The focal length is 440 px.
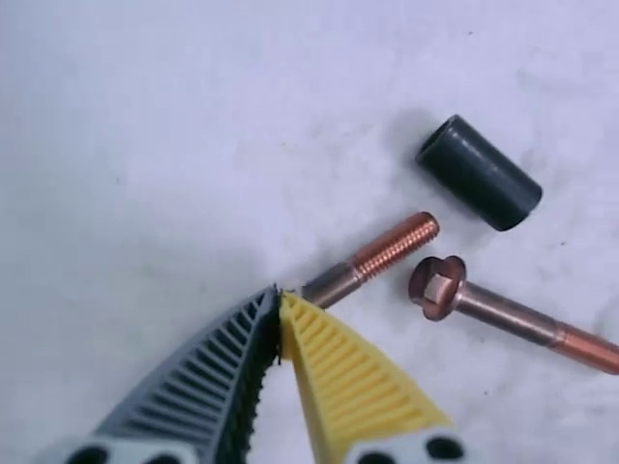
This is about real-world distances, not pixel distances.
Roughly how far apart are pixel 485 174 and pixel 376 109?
34mm

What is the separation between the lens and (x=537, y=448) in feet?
0.450

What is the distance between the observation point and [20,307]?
0.415ft

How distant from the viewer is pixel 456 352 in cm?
13.3

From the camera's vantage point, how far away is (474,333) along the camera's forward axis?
0.132 m

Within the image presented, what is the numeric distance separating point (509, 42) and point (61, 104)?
4.93 inches

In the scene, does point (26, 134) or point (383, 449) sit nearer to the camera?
point (383, 449)

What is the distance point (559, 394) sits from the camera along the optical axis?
13.6 centimetres

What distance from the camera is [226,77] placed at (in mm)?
121

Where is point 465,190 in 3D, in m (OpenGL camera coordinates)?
(0.045, 0.010, -0.120)

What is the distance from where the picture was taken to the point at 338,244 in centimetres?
12.8

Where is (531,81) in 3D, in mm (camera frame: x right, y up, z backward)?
(65, 41, -125)

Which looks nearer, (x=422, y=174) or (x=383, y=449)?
(x=383, y=449)

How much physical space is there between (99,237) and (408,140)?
9.3 centimetres

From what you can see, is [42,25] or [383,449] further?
[42,25]

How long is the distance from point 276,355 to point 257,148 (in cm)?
5.8

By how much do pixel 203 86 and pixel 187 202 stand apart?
0.107 ft

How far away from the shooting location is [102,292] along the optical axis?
0.127 meters

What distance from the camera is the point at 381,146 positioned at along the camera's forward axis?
0.411ft

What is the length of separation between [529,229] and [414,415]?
72mm

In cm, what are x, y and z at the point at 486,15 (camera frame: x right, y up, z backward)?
(5.1, 5.9, -12.2)
